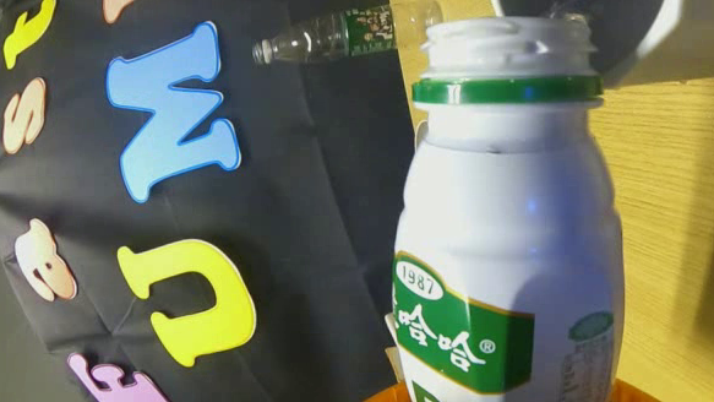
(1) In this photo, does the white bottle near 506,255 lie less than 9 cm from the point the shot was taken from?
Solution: Yes.
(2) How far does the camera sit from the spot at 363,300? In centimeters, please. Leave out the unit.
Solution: 80.2
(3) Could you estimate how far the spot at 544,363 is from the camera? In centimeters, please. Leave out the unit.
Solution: 6.9
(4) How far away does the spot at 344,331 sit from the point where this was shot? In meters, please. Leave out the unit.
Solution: 0.809
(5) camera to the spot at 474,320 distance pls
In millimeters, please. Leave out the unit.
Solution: 70
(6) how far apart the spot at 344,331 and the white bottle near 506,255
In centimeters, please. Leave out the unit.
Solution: 80.2
